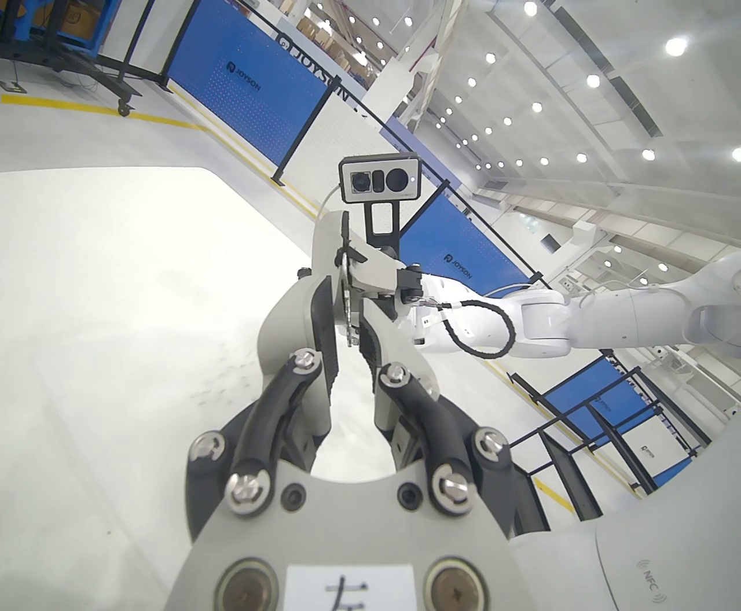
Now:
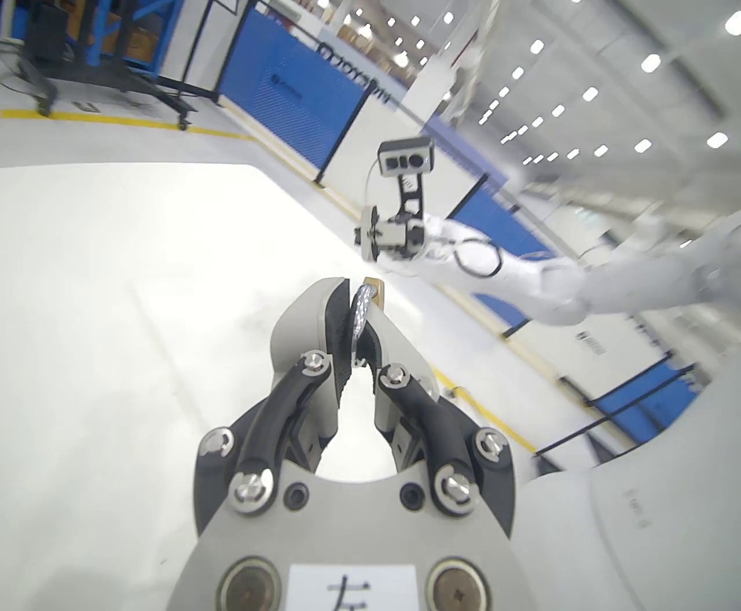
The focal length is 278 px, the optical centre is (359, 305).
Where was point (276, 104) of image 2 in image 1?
[230, 93]
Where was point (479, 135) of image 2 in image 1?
[435, 139]
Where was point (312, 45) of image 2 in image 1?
[271, 34]
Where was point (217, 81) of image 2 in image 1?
[166, 64]
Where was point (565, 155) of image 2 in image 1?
[513, 163]
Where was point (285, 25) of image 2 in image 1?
[242, 11]
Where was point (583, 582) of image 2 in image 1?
out of view
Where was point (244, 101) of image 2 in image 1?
[195, 88]
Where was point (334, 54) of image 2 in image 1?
[293, 45]
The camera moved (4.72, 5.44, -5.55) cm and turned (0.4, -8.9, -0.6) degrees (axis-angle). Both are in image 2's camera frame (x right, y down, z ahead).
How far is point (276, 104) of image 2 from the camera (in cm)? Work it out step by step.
Match in image 1: (230, 93)
Lens distortion: too large to triangulate
Estimated depth ≈ 287.1 cm
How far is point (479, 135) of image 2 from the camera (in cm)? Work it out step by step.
Match in image 1: (435, 139)
Lens distortion: small
Without the rotation = (435, 139) rotated by (-0.4, 8.9, 0.6) degrees = (485, 133)
Parallax in x = 485 - 479 = 6 px, too small to triangulate
Estimated depth ≈ 498.9 cm
